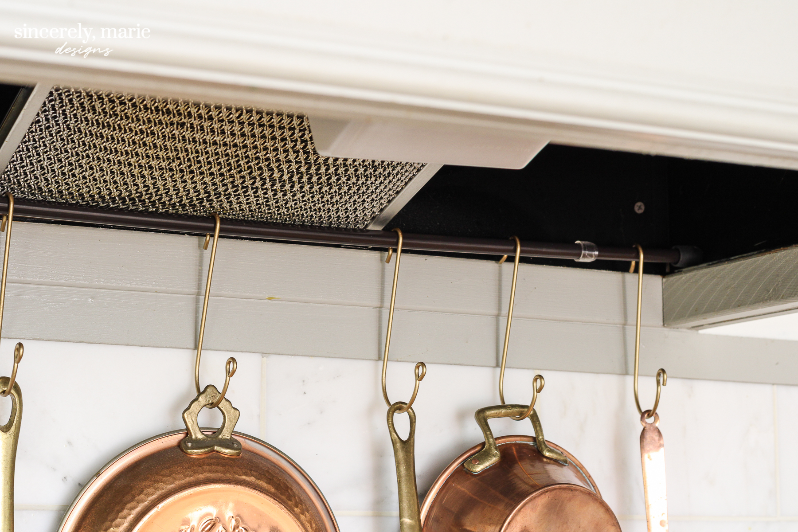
What is the longest measurement of the hanging s-hook at pixel (202, 321)? -> 12 centimetres, roughly.
